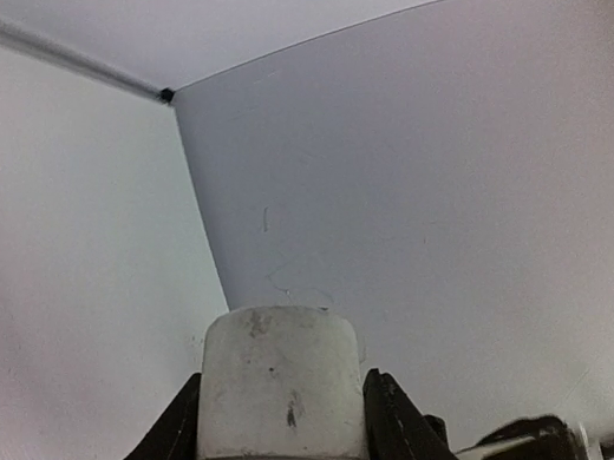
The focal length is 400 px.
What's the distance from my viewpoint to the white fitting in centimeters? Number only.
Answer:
6.9
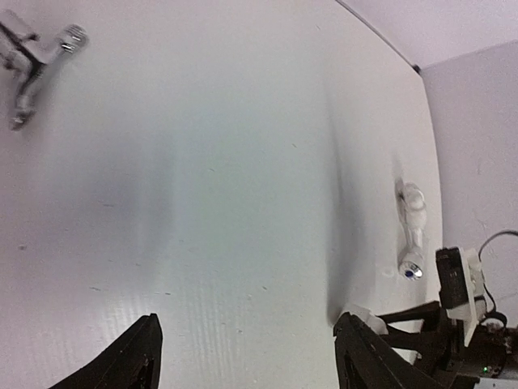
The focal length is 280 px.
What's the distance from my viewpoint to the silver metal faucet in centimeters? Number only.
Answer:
12.0
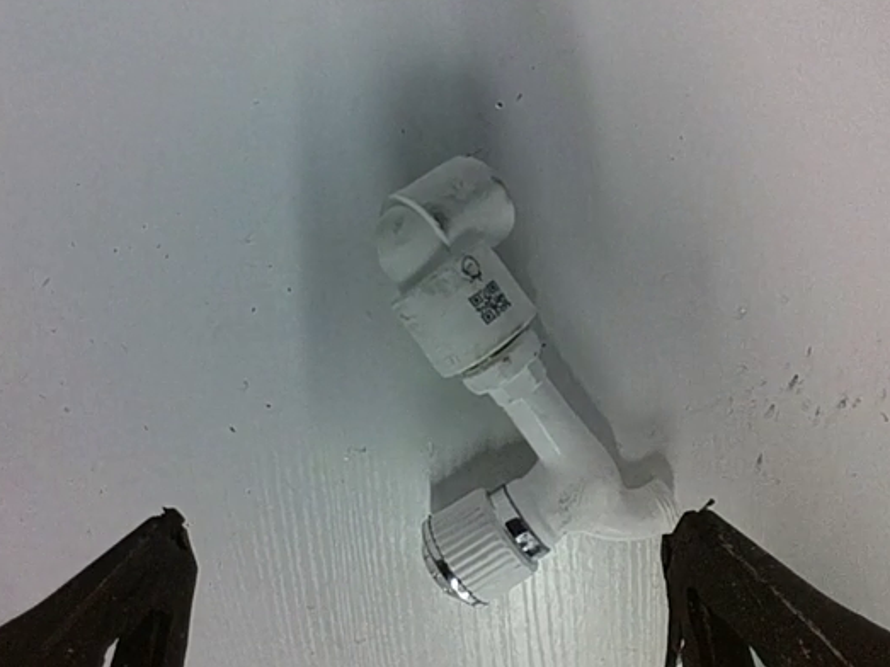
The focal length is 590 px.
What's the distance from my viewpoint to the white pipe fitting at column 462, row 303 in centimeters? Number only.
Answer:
16.9
